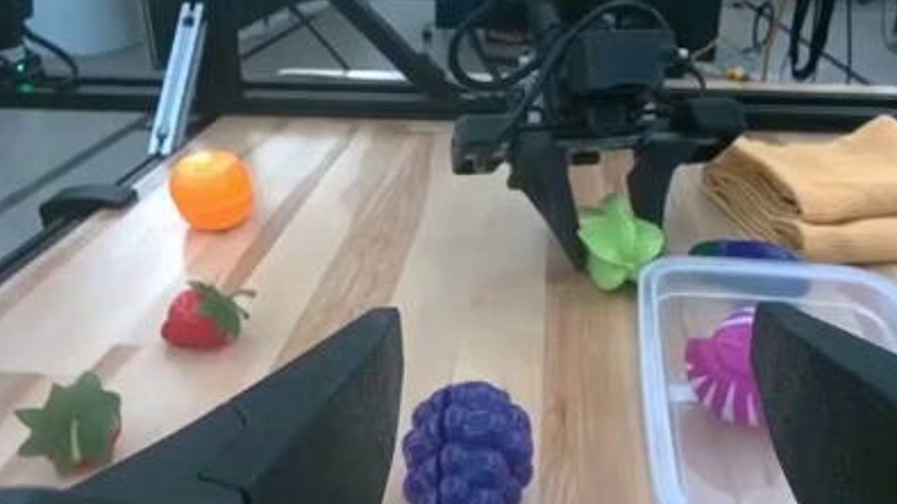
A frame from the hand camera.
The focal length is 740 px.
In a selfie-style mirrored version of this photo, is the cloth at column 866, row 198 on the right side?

no

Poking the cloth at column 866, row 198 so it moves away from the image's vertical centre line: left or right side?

left

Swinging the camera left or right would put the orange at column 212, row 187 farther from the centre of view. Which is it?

right

